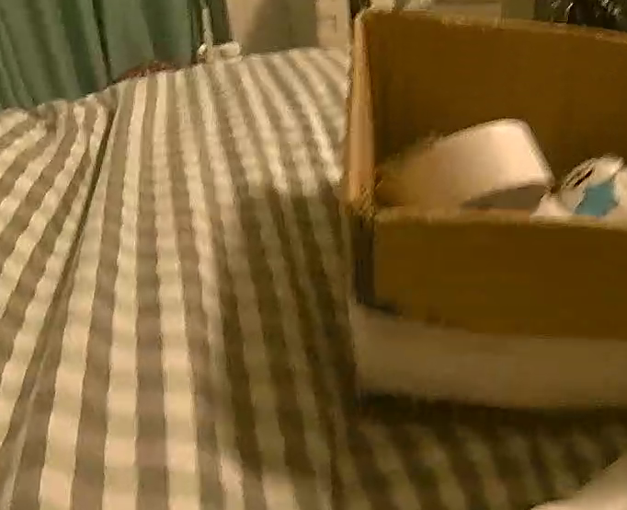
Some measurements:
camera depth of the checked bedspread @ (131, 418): 17.1 centimeters.
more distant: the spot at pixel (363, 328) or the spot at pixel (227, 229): The spot at pixel (227, 229).
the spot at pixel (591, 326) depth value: 17.2 centimeters.
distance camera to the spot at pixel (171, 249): 27.0 centimeters.
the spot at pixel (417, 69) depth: 30.8 centimeters.
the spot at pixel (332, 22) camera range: 176.0 centimeters.
